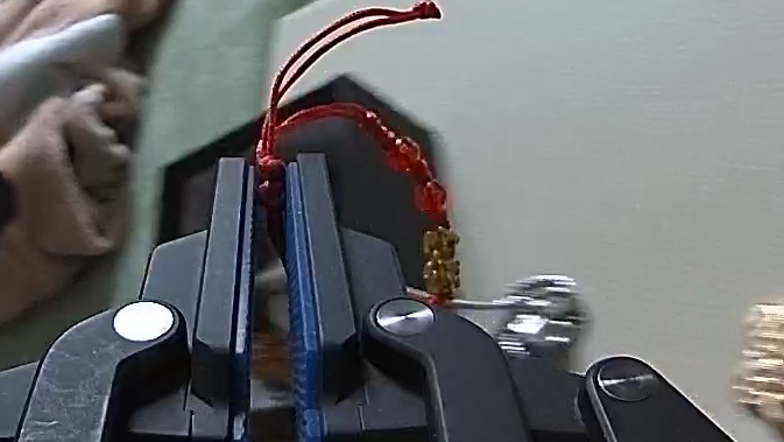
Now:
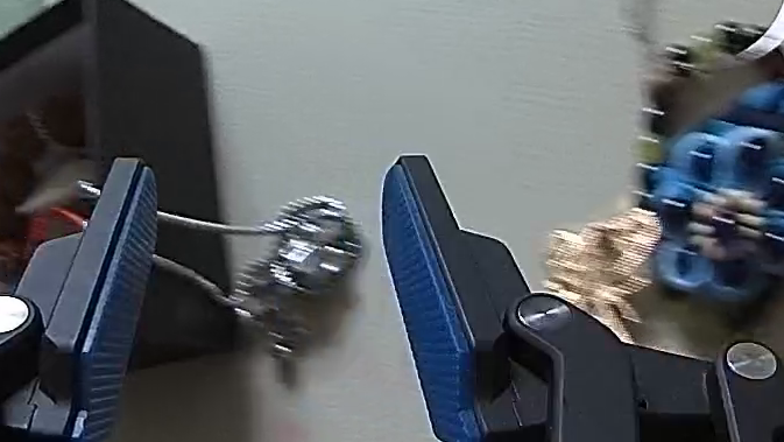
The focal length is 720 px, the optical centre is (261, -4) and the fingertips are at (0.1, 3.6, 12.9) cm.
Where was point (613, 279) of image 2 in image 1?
out of view
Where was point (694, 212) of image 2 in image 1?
out of view
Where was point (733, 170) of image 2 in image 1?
out of view
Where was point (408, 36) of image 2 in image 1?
[626, 125]
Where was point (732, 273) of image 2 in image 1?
out of view
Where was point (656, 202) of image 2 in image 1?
out of view
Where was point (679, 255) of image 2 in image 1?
out of view
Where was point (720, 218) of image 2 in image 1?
out of view
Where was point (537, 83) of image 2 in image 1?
[745, 170]
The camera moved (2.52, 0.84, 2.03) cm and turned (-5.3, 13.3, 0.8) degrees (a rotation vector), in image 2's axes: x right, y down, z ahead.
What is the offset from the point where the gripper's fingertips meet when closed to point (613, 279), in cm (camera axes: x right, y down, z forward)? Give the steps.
In image 1: out of view, so can't triangulate
Estimated depth ≈ 14.8 cm
Right of the camera ≈ 8.4 cm
Down from the camera ≈ 6.8 cm
From the fingertips = (right, down, depth) - fingertips = (8.4, 6.8, 14.8) - (0.1, 3.6, 12.9) = (8.3, 3.2, 1.9) cm
Would closing now pinch that exact spot? no
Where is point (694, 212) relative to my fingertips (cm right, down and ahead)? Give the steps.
In image 1: out of view, so can't triangulate
Estimated depth ≈ 13.0 cm
Right of the camera ≈ 9.4 cm
Down from the camera ≈ 4.7 cm
From the fingertips = (right, down, depth) - fingertips = (9.4, 4.7, 13.0) - (0.1, 3.6, 12.9) = (9.3, 1.1, 0.1) cm
Would closing now pinch that exact spot? no
